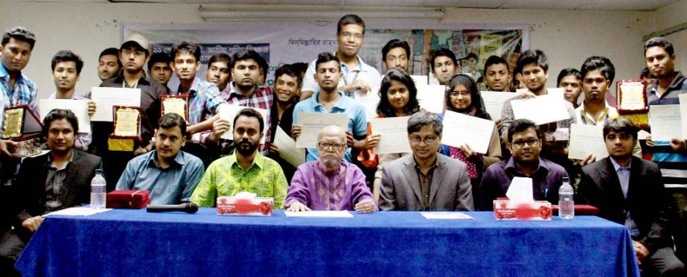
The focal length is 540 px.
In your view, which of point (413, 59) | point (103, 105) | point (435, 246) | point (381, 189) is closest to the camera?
point (435, 246)

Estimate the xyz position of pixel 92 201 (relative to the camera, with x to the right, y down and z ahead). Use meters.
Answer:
(-1.41, 0.35, 3.05)

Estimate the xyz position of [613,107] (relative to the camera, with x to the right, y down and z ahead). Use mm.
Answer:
(2418, -276, 4863)

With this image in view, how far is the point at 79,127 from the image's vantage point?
13.9 feet

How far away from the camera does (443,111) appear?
4.57 meters

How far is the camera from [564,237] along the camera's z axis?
2529 millimetres

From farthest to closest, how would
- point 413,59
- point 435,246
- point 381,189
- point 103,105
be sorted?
1. point 413,59
2. point 103,105
3. point 381,189
4. point 435,246

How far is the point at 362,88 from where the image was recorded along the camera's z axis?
4.71 metres

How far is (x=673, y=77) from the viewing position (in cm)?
438

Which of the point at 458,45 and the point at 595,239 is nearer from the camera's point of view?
the point at 595,239

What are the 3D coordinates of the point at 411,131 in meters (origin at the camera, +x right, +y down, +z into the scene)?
(0.44, -0.05, 3.54)

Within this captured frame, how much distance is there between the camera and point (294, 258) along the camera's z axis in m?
2.53

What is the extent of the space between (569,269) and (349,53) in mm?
2990

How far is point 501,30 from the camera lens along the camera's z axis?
7.61 metres

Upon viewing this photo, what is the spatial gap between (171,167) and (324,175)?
1.12m

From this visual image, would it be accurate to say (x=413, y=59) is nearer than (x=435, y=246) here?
No

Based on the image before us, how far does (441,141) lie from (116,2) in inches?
224

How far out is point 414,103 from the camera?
13.9 ft

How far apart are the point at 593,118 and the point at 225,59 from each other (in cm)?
329

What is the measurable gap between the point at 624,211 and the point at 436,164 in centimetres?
138

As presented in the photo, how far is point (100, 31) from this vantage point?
7.58 meters

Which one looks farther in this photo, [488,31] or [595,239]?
[488,31]

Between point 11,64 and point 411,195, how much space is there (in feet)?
10.9
